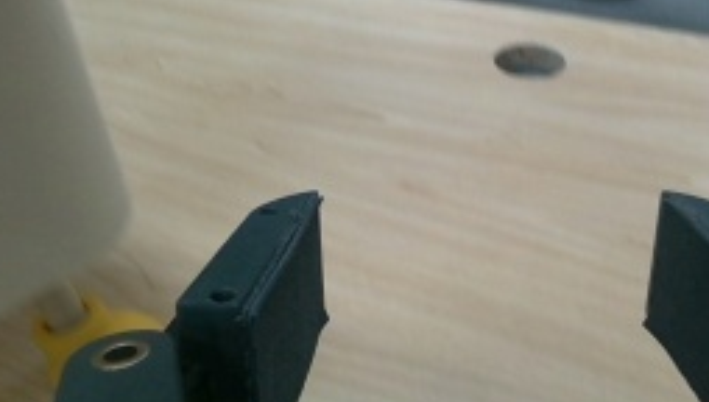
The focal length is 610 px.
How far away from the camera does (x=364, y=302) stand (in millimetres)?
261

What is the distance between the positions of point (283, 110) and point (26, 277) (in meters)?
0.223

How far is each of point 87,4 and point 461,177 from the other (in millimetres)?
383

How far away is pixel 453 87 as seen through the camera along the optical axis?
1.266 feet

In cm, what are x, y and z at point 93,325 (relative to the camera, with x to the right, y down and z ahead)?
(-9.3, 4.5, 23.3)

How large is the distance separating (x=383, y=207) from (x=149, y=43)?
26.1cm

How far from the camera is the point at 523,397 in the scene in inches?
8.58

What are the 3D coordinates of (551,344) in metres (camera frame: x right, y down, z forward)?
(0.078, 0.057, 0.233)

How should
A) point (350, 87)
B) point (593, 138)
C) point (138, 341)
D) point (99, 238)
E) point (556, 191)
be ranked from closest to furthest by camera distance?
point (138, 341), point (99, 238), point (556, 191), point (593, 138), point (350, 87)

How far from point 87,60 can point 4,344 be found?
25.0cm

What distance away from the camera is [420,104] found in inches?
14.73

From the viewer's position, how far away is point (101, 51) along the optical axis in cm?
46.3

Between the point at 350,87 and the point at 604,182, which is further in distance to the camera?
the point at 350,87

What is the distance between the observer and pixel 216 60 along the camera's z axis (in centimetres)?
44.0

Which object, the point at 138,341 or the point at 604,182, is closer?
the point at 138,341

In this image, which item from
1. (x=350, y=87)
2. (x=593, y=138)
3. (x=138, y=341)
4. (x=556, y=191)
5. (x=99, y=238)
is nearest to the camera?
(x=138, y=341)

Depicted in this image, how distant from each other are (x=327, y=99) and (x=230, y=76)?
0.076 meters

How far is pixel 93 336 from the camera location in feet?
0.756

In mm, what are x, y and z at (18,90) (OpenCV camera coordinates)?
(-79, -26, 155)

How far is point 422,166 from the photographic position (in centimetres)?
32.7

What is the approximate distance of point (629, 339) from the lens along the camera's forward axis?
0.230m

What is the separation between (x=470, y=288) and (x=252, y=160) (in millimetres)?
149

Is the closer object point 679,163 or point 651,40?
point 679,163
